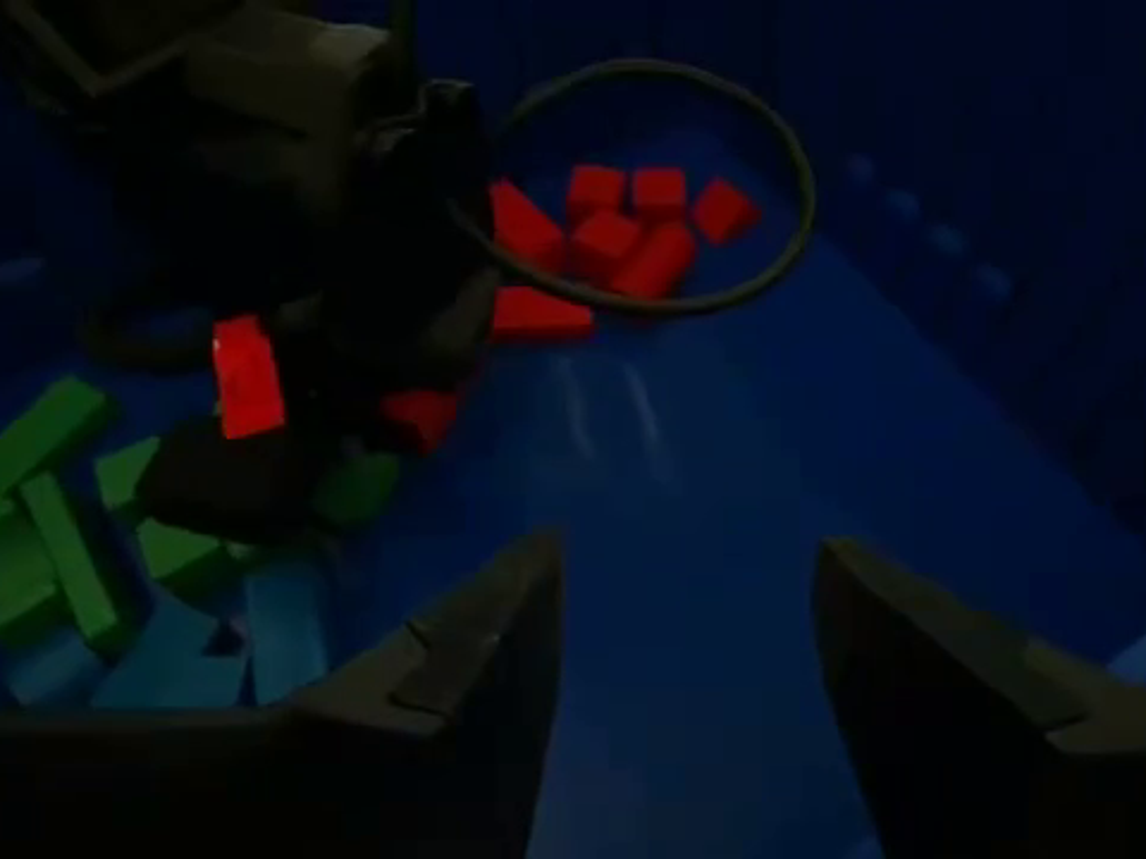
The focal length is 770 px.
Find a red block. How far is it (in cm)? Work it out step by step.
Position in the image: (729, 213)
Edges: (701, 193), (742, 233)
Apparent span = sqrt((742 - 701)^2 + (233 - 193)^2) = 57 px
Real span ≈ 3.5 cm
Distance = focal length * real span / apparent span = 770 * 3.5 / 57 = 47.3 cm
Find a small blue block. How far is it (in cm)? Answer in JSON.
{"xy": [53, 676], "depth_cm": 30.8}
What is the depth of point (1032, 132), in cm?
31.8
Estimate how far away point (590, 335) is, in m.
0.432
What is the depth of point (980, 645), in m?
0.071
